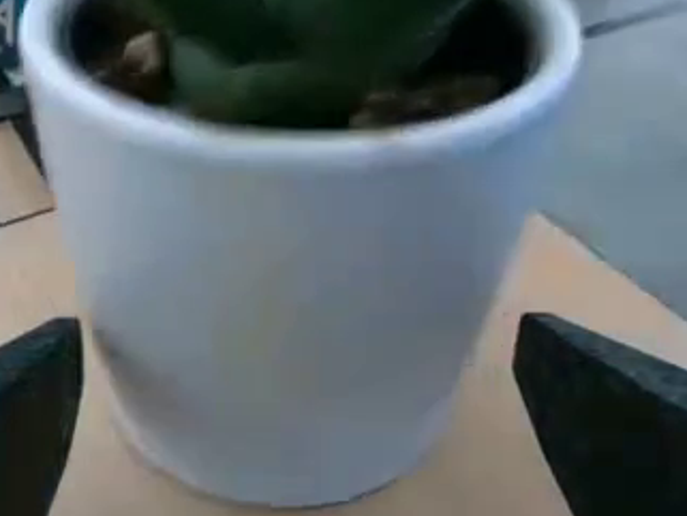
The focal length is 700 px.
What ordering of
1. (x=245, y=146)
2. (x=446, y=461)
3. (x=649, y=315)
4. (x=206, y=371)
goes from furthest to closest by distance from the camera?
(x=649, y=315), (x=446, y=461), (x=206, y=371), (x=245, y=146)

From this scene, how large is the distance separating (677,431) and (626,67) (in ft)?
8.206

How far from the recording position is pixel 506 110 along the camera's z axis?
80mm

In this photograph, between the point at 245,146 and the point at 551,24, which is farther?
the point at 551,24

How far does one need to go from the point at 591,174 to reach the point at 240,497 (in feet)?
6.343

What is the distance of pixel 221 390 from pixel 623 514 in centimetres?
5.2

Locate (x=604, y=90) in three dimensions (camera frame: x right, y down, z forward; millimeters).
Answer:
(785, -512, 2234)

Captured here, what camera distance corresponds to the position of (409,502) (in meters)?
0.114

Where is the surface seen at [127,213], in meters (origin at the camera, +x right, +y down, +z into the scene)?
(-0.025, -0.005, 0.079)

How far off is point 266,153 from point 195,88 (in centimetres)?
1.9

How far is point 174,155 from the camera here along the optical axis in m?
0.070

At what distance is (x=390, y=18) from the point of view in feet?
0.261

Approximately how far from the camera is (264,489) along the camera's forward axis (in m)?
0.109

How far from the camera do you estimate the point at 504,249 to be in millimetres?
96

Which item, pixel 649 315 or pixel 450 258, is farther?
pixel 649 315

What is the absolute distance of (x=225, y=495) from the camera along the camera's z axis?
111 millimetres

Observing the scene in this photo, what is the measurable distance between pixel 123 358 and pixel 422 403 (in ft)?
0.149

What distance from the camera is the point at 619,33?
2.525m

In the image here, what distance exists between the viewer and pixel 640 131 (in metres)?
2.077

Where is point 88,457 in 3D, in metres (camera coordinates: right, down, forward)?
(-0.043, 0.034, 0.114)

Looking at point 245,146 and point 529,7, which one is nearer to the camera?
point 245,146

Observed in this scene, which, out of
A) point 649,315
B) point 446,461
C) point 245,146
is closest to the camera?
point 245,146
